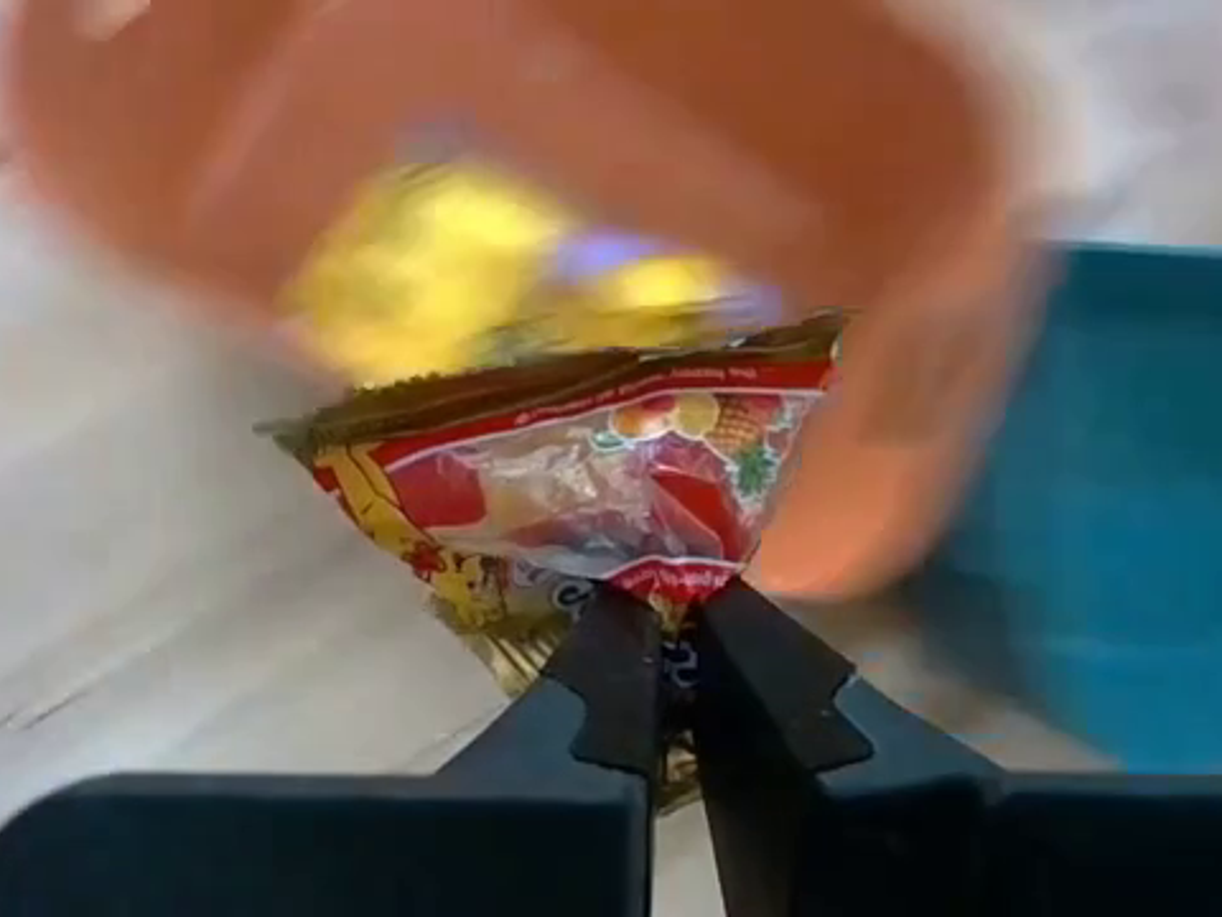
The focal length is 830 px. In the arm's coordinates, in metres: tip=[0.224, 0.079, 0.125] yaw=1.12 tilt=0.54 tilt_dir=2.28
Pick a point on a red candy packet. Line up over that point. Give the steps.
Red candy packet: pixel (625, 472)
Going straight down, the gripper lands at: (532, 597)
Offset right in the picture ≈ -0.011 m (measured parallel to the ground, though from here the point appears right of the landing spot)
Offset up in the picture ≈ 0.017 m
Picture right, in the arm's axes = (cos(yaw), sin(yaw)) = (cos(1.12), sin(1.12)) = (0.436, 0.900)
Picture up, in the arm's axes = (-sin(yaw), cos(yaw)) = (-0.900, 0.436)
Move = offset right × picture right + offset up × picture up = -0.011 × (0.436, 0.900) + 0.017 × (-0.900, 0.436) = (-0.020, -0.002) m
Target = tip + move = (0.224, 0.079) + (-0.020, -0.002) = (0.204, 0.077) m
Length of the move = √((-0.020)² + (-0.002)²) = 0.02010 m
Lined up already (within 0.02 m)? 0.02010 ≥ 0.02, so no
